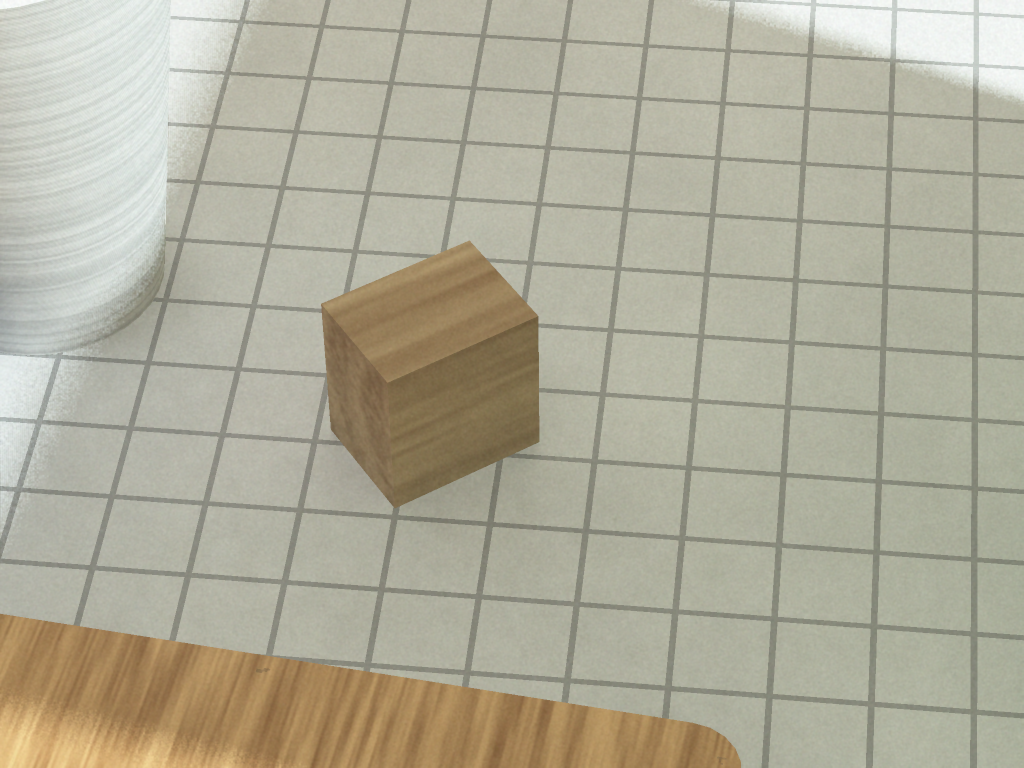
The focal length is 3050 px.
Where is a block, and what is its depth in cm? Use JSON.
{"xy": [432, 372], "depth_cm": 58.8}
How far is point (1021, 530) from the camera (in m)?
0.60
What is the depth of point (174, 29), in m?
0.72
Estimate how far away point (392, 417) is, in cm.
59.0
